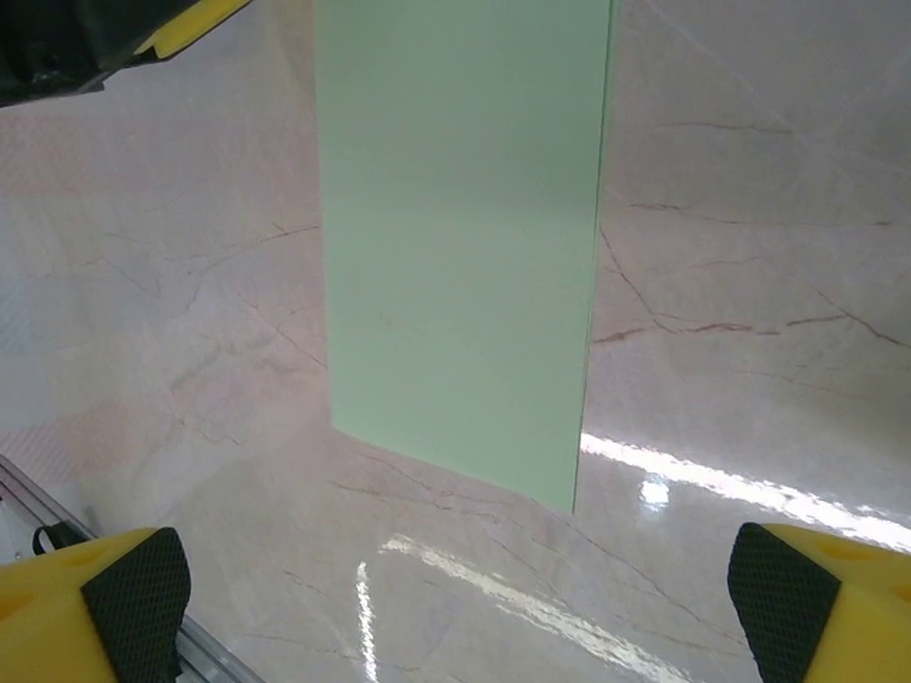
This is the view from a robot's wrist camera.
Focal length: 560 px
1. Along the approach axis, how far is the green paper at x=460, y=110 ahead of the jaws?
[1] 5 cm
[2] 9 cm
2
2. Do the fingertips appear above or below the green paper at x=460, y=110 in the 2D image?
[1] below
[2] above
1
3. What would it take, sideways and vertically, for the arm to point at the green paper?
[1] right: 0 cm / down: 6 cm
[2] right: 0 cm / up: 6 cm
2
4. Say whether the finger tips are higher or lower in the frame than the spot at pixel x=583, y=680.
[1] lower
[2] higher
2
